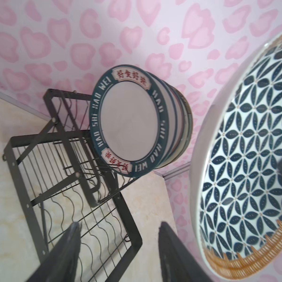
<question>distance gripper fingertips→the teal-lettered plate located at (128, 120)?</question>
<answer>~9.1 in</answer>
